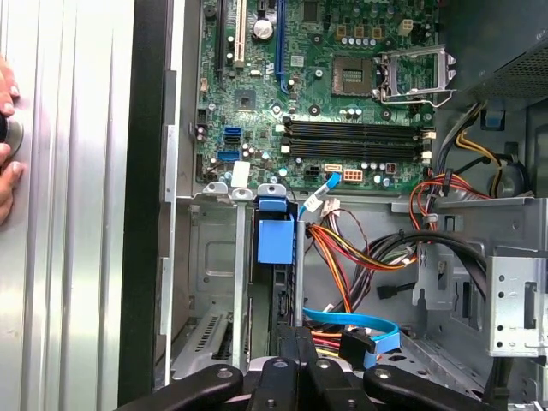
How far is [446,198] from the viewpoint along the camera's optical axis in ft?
1.05

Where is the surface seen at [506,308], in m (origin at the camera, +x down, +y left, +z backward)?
(0.060, -0.141, -0.203)

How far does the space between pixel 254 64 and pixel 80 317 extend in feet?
1.06

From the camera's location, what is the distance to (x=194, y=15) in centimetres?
32.8

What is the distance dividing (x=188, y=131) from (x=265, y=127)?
77 mm

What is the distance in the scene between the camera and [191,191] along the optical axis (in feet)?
1.12

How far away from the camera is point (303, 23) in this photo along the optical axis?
0.35 metres

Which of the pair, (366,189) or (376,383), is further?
(366,189)

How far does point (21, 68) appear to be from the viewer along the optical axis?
35.6 cm

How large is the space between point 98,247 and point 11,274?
0.314 ft

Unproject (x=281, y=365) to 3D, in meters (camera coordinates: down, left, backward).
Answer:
(0.052, -0.002, -0.112)

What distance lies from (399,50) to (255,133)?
16.8cm

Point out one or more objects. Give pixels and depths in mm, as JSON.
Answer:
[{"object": "disk", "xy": [276, 242], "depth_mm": 205}]

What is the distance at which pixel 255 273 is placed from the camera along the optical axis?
0.683ft

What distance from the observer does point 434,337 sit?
33.4 cm

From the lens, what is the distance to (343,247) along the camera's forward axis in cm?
28.5

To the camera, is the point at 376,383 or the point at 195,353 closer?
the point at 376,383

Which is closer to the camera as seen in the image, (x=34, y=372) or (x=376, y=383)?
(x=376, y=383)
